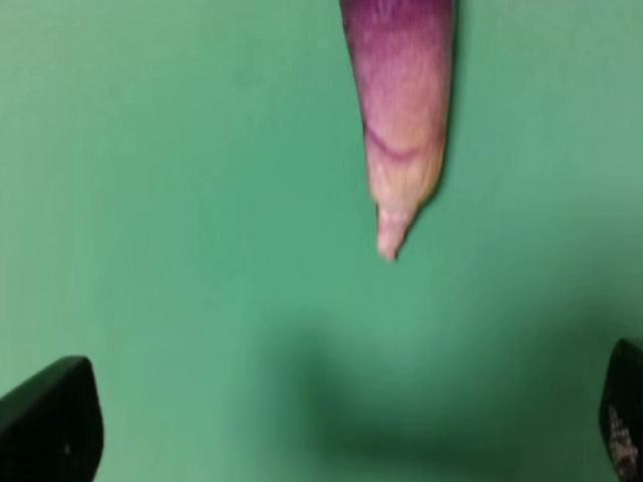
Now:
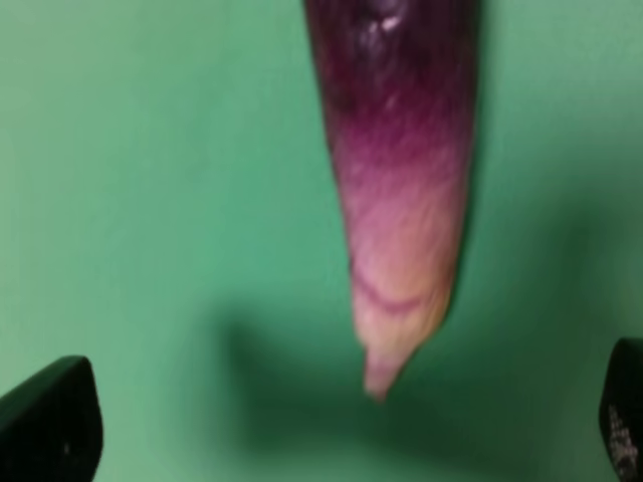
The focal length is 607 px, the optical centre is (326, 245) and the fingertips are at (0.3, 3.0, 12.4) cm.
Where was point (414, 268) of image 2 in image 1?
[413, 120]
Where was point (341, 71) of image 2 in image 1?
out of view
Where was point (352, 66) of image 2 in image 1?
out of view
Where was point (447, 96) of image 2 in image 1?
out of view
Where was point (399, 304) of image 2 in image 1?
[403, 153]
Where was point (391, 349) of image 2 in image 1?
[398, 199]
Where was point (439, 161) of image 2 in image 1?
[428, 27]
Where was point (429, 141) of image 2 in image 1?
[420, 10]
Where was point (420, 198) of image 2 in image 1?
[415, 57]
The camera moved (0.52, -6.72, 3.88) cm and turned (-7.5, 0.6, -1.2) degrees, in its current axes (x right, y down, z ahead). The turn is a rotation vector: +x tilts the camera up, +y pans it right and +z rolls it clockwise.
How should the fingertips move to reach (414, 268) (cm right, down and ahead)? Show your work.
Same point in image 1: (413, 120)
Lens distortion: small
Corrected for the turn = (413, 120) rotated by (7.5, -0.6, 1.2) degrees = (413, 37)
Disparity in y = 37 - 268 = -231 px
Pixels from centre = 37 - 245 = -208 px
Depth = (focal length · move down - pixels from centre · move ahead) / disparity = (607 · (-6.72) - (-208) · 3.88) / (-231) = (-4079.04 - (-807.04)) / (-231) = -3272 / (-231) = 14.2 cm
Right of the camera = (x - centre x) · depth / focal length = (414 - 326) · 14.2 / 607 = 2.1 cm
Down from the camera = (y - centre y) · depth / focal length = (268 - 245) · 14.2 / 607 = 0.5 cm
From the fingertips = (right, down, depth) - fingertips = (2.1, 0.5, 14.2) - (0.3, 3.0, 12.4) = (1.8, -2.5, 1.8) cm
Between the fingers? no
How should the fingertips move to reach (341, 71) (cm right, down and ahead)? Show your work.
Same point in image 1: out of view, so can't triangulate
Estimated depth ≈ 12.5 cm
Right of the camera = (x - centre x) · depth / focal length = (341 - 326) · 12.5 / 607 = 0.3 cm
Down from the camera = (y - centre y) · depth / focal length = (71 - 245) · 12.5 / 607 = -3.6 cm
From the fingertips = (right, down, depth) - fingertips = (0.3, -3.6, 12.5) - (0.3, 3.0, 12.4) = (0.0, -6.6, 0.1) cm
Between the fingers? no
